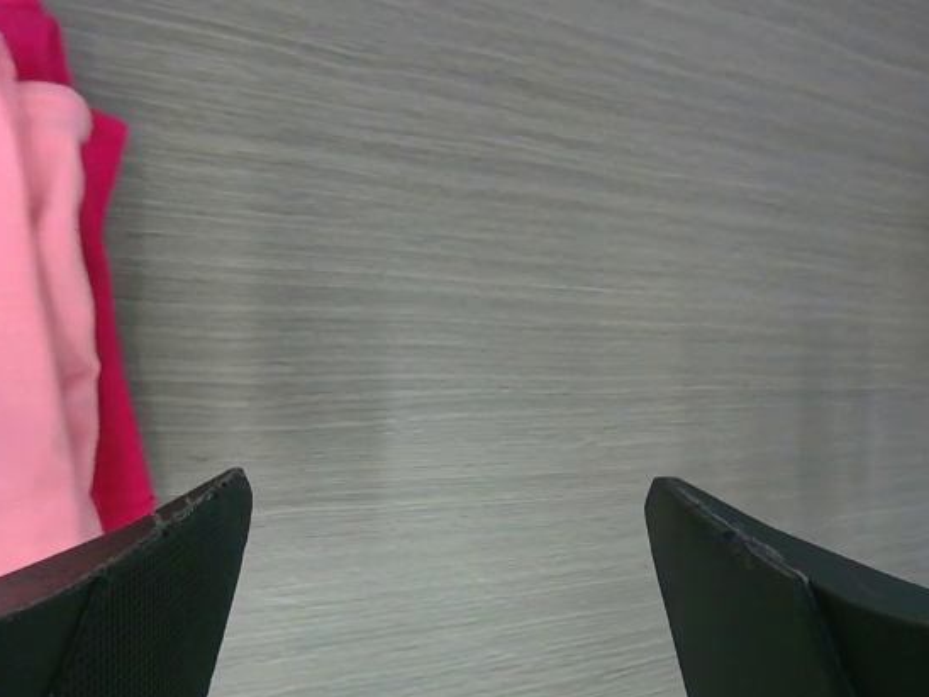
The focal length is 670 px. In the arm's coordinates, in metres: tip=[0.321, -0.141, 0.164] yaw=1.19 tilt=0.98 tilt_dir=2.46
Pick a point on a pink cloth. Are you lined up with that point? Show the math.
Pink cloth: pixel (11, 504)
Spot straight below the gripper: (315, 464)
Gap right in the picture ≈ -0.102 m
Gap up in the picture ≈ -0.009 m
Picture right, in the arm's axes = (cos(yaw), sin(yaw)) = (cos(1.19), sin(1.19)) = (0.372, 0.928)
Picture up, in the arm's axes = (-sin(yaw), cos(yaw)) = (-0.928, 0.372)
Move = gap right * picture right + gap up * picture up = -0.102 * (0.372, 0.928) + (-0.009) * (-0.928, 0.372) = (-0.030, -0.098) m
Target = tip + move = (0.321, -0.141) + (-0.030, -0.098) = (0.291, -0.239) m
Distance to move = sqrt((-0.030)^2 + (-0.098)^2) = 0.102 m
Lined up (within 0.02 m)? 0.102 >= 0.02, so no
